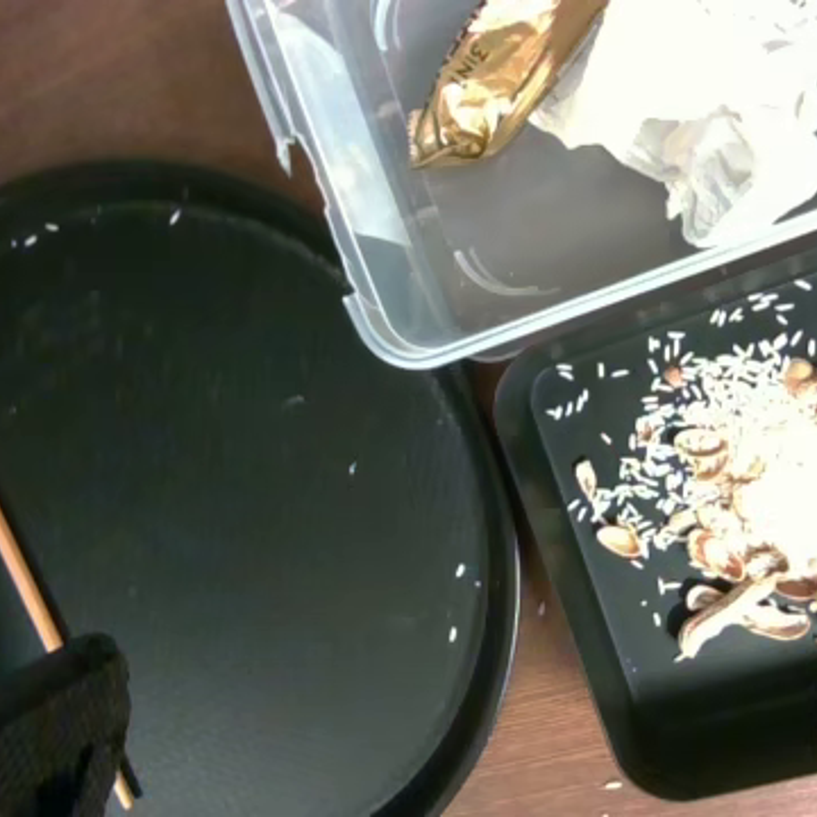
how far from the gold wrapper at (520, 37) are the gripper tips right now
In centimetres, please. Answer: about 25.6 centimeters
